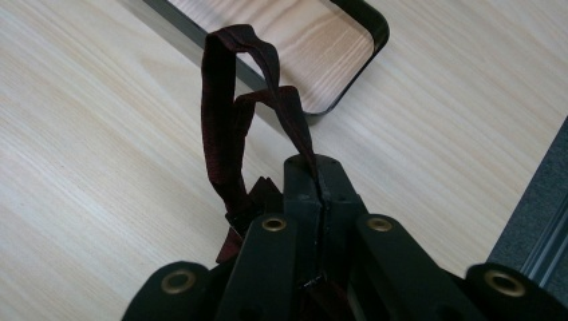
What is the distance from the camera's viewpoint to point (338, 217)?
79mm

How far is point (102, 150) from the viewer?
20.3cm

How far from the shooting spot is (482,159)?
0.774ft

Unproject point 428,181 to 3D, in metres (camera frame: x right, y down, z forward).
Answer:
(0.113, 0.017, 0.227)

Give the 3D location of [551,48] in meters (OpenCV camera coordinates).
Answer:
(0.243, -0.101, 0.263)

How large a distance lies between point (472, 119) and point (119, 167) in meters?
0.277

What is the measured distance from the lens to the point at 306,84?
0.221 meters

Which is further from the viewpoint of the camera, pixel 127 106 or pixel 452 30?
pixel 452 30

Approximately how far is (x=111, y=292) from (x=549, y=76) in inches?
15.39

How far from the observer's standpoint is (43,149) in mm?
199

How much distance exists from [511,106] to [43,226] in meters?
0.370

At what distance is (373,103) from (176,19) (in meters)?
0.164

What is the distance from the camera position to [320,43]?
0.750ft

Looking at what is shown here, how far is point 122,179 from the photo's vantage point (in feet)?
0.660

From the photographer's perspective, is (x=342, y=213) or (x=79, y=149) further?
(x=79, y=149)

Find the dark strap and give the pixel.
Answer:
[228,121]

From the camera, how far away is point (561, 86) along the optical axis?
0.845 feet
